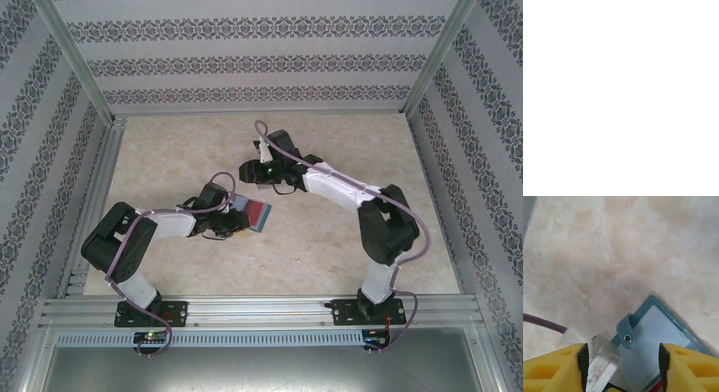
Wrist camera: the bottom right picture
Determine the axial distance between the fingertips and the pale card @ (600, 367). 4.3 centimeters in the pointing direction.
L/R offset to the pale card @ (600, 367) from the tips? Around 2.0 centimeters to the left.
